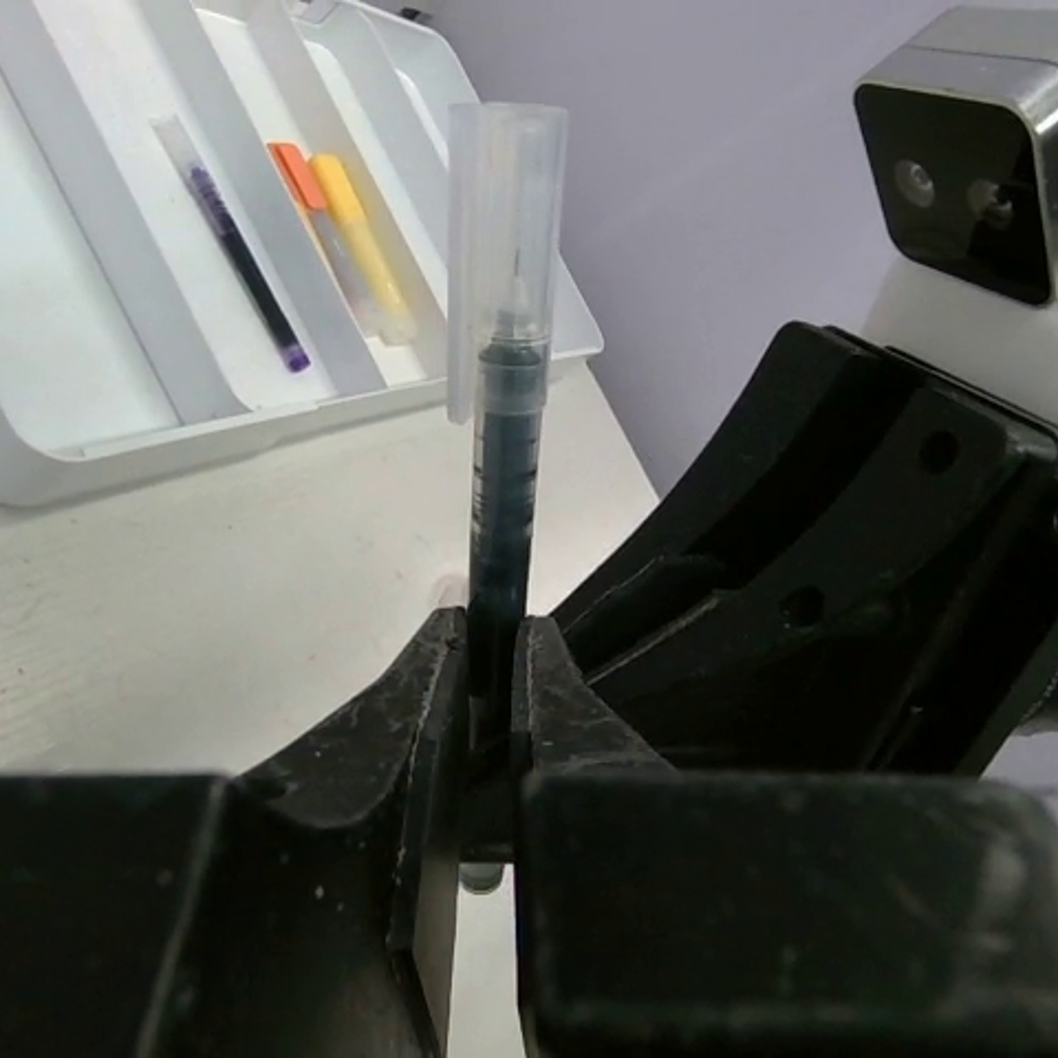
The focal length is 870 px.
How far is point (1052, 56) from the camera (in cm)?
13.4
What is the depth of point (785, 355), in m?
0.172
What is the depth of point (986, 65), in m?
0.140
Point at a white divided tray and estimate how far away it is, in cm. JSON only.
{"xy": [76, 329], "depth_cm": 35.4}
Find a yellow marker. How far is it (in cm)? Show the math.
Pixel: (347, 210)
Edges: (325, 155), (404, 342)
Apparent size = √((404 - 325)² + (342 - 155)²) = 203 px
Physical size ≈ 11.7 cm
Distance = focal length · physical size / apparent size = 870 · 11.7 / 203 = 50.1 cm
